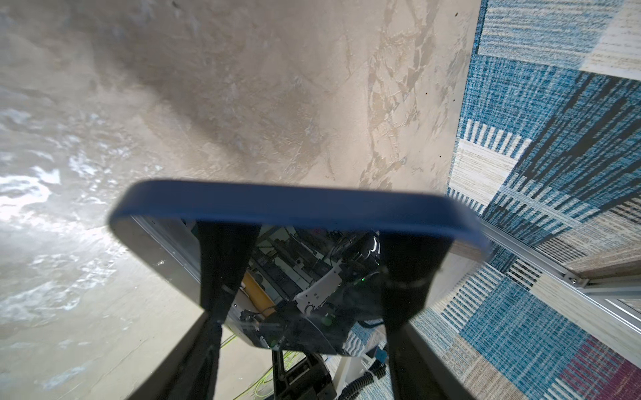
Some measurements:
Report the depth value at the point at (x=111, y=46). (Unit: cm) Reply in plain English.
I'd estimate 8.3 cm.
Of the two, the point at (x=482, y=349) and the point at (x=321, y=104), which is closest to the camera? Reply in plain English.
It's the point at (x=321, y=104).
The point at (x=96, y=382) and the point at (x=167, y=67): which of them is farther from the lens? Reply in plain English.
The point at (x=96, y=382), it's more distant.
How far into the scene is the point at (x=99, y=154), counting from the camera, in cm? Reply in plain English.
Around 9.7 cm.
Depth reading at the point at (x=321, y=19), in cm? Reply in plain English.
About 12.9 cm.
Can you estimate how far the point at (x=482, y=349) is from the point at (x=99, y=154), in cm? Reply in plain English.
Somewhere around 87.1 cm.
